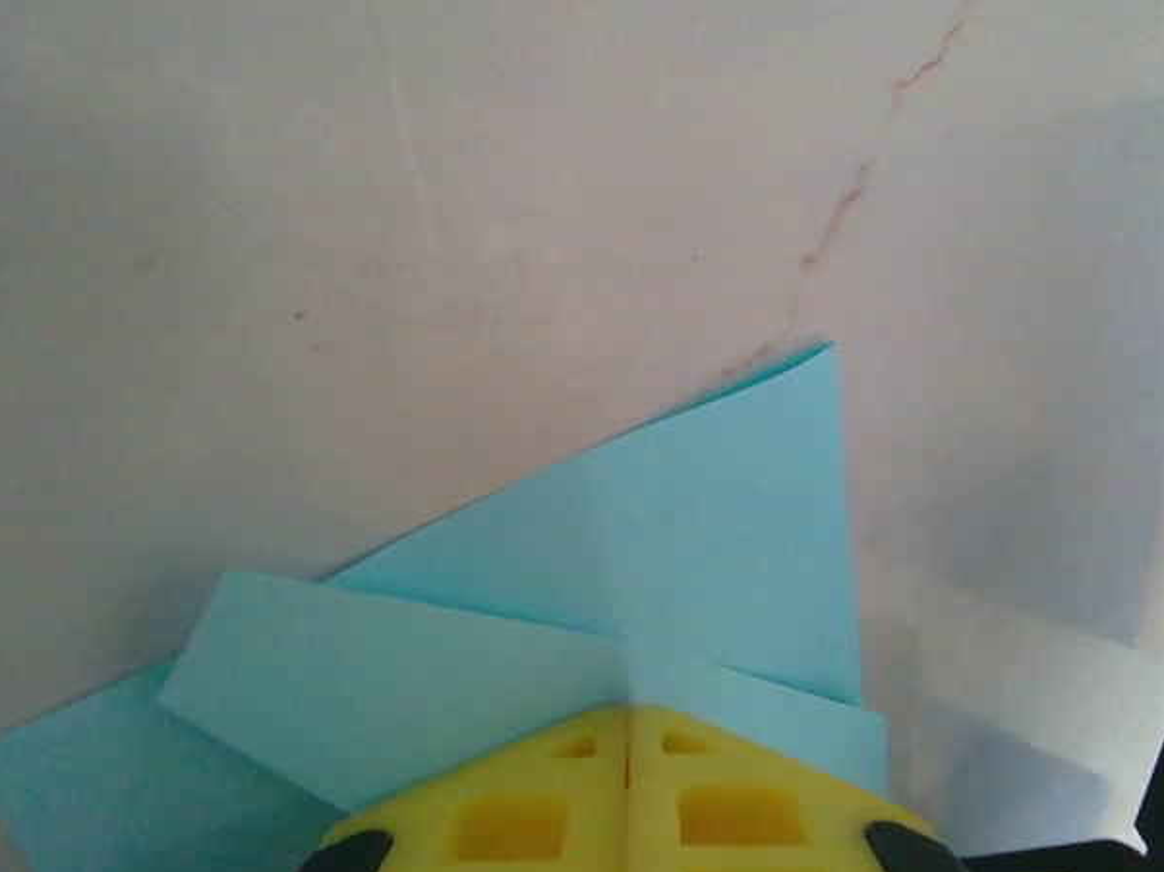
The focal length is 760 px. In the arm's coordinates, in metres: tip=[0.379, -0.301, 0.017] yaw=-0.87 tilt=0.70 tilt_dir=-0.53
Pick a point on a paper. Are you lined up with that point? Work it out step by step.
Paper: at (673, 523)
Where the gripper would land, going straight down: (621, 742)
Error right in the picture ~ 0.007 m
Error up in the picture ~ 0.027 m
Picture right, in the arm's axes = (cos(yaw), sin(yaw)) = (cos(-0.87), sin(-0.87)) = (0.645, -0.764)
Picture up, in the arm's axes = (-sin(yaw), cos(yaw)) = (0.764, 0.645)
Move = error right * picture right + error up * picture up = 0.007 * (0.645, -0.764) + 0.027 * (0.764, 0.645) = (0.025, 0.012) m
New position = tip + move = (0.379, -0.301) + (0.025, 0.012) = (0.404, -0.289) m
Distance to move = sqrt(0.025**2 + 0.012**2) = 0.028 m
Lined up (within 0.02 m)? 0.028 >= 0.02, so no
